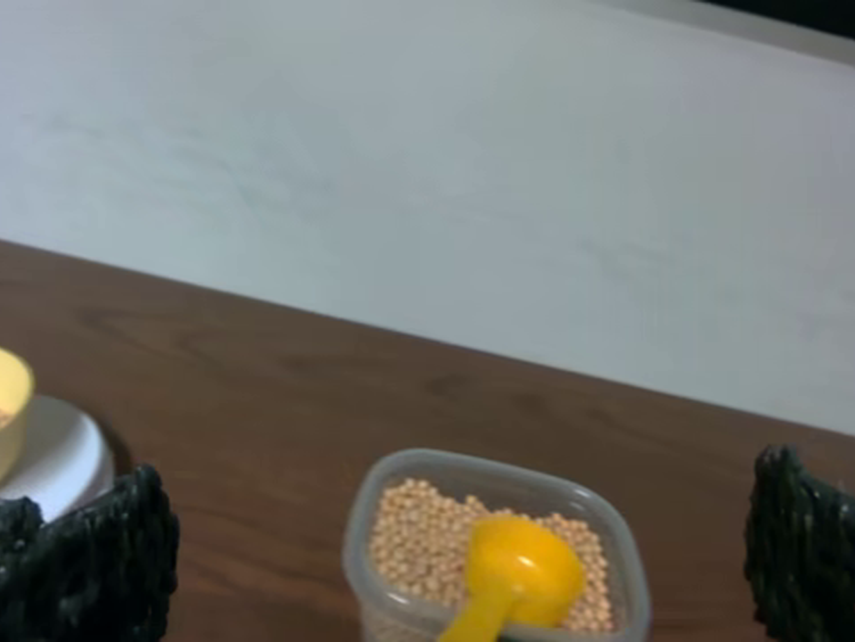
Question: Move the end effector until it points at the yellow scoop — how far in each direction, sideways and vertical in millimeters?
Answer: right: 38; down: 176

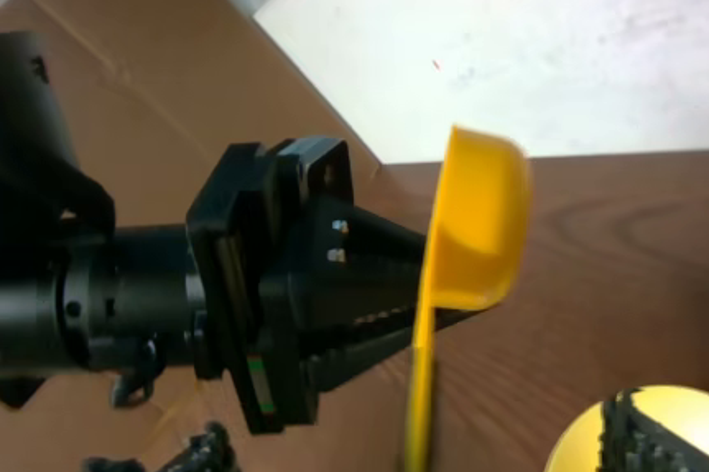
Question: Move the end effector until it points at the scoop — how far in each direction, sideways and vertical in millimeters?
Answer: right: 22; up: 16

